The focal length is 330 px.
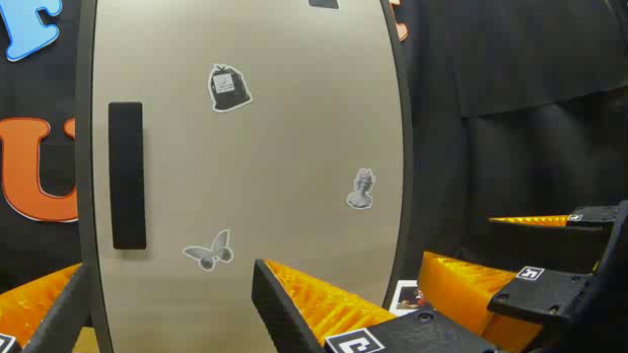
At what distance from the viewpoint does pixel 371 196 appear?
1.312 ft

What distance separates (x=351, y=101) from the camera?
378 mm

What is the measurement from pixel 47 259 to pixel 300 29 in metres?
0.812

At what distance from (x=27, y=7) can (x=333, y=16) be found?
0.872 m

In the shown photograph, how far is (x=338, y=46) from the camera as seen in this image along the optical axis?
1.198 feet

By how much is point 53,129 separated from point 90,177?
1.743 feet

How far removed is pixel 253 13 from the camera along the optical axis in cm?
31.4

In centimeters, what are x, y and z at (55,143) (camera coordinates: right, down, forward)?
(-59.8, -7.1, 57.9)

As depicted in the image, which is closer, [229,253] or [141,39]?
[141,39]

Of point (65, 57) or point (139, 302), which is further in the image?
point (65, 57)

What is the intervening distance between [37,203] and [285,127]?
0.673 meters

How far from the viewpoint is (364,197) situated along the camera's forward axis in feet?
1.296

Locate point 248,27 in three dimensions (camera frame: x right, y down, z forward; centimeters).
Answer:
(-6.2, -18.1, 31.2)

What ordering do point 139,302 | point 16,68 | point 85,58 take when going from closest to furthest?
point 85,58 < point 139,302 < point 16,68

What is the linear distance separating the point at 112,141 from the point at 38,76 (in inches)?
24.81

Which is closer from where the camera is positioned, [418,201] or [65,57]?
[65,57]

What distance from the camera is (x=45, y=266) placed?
58.6 centimetres

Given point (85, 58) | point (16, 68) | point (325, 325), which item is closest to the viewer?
point (325, 325)

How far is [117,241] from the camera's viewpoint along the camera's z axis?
10.44 inches

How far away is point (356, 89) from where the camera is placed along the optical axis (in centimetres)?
38.0

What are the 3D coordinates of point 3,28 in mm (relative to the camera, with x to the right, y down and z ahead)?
(-808, -448, 481)

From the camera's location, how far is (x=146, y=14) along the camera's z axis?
0.258 meters

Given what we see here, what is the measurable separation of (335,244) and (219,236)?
140mm
